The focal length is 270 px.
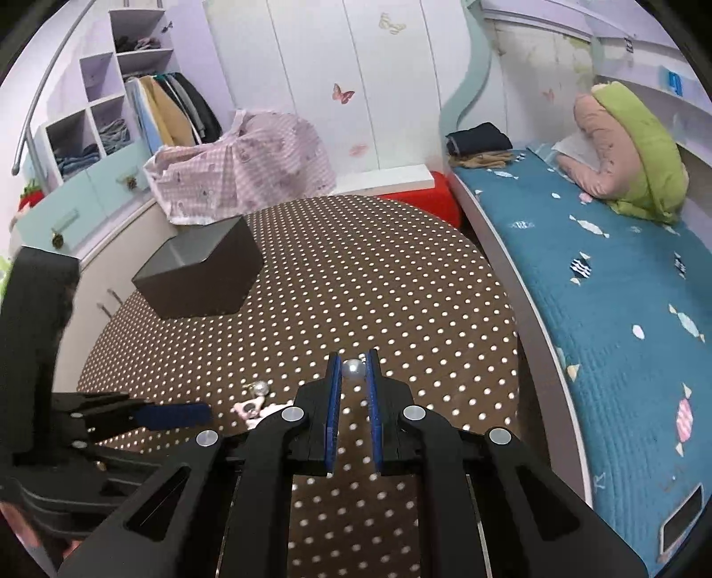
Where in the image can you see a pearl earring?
(352, 367)

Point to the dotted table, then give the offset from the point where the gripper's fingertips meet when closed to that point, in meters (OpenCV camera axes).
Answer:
[401, 275], offset (0.047, -0.057, 0.129)

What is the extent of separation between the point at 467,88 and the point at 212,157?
1.34 metres

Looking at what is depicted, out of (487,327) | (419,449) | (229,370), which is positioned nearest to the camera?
(419,449)

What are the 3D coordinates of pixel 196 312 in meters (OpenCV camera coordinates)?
(-0.179, 0.018, 0.285)

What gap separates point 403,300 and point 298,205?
1.021ft

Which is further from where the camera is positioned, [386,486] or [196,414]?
[196,414]

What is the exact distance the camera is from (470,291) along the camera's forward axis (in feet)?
0.72

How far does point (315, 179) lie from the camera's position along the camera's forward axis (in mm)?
1312

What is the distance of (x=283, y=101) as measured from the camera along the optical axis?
1.27 m

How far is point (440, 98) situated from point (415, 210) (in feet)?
4.46

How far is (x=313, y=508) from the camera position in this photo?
124 mm

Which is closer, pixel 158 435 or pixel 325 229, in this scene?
pixel 158 435

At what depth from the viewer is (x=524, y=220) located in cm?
77.2

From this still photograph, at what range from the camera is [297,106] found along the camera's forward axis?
129.2 cm

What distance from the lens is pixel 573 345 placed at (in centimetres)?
42.3

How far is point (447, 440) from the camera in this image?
62 mm

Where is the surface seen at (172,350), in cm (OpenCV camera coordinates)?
(-19.7, 5.9, 25.6)

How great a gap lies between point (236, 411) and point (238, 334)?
0.09 metres
